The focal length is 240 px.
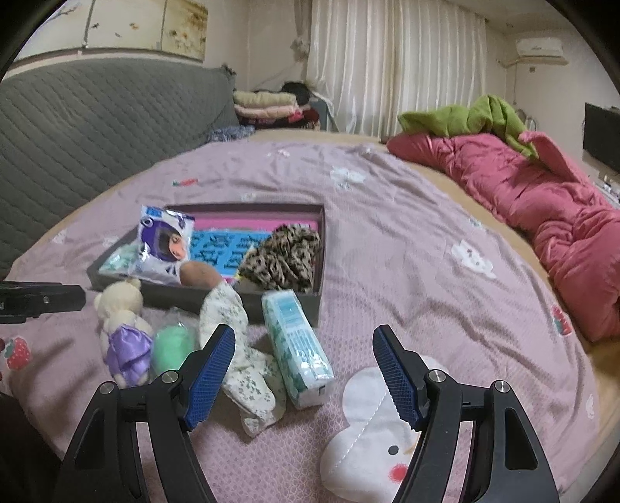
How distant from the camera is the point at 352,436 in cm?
13.1

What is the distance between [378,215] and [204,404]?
0.394 m

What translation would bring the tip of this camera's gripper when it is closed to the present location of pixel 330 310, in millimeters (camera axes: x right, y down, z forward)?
(23, 8, 99)

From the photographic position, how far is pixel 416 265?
292 mm

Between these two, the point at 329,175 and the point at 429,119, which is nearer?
the point at 329,175

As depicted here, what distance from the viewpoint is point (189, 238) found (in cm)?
27.8

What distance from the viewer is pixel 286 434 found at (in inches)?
5.28

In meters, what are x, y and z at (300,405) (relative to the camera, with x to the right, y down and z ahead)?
(-0.003, 0.092, 0.138)

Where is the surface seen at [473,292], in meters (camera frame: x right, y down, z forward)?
(0.213, 0.035, 0.248)

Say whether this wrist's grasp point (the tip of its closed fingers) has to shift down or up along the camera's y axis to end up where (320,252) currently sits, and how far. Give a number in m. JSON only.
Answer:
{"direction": "up", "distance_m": 0.051}

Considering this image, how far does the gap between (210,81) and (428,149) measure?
141.0 centimetres

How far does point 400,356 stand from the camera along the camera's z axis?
8.5 cm

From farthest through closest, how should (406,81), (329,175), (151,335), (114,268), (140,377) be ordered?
(406,81) → (329,175) → (114,268) → (151,335) → (140,377)

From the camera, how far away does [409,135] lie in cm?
86.5

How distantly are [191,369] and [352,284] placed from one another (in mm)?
206

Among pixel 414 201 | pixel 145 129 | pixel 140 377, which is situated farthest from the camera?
pixel 145 129

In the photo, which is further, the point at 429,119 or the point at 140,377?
the point at 429,119

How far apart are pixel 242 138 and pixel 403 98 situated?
80.45 inches

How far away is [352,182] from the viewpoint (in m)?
0.536

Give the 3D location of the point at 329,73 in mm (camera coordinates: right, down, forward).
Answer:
(271, -2152, 2042)

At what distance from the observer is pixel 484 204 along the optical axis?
22.08 inches

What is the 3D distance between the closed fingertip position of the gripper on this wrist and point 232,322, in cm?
6.2

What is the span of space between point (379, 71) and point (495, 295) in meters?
2.849

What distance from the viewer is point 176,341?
15.6 centimetres

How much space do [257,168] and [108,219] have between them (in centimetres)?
41.8

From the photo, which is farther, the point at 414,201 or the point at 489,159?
the point at 489,159

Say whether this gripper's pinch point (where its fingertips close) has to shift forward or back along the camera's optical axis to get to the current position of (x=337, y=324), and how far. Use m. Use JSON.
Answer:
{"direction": "forward", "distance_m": 0.084}
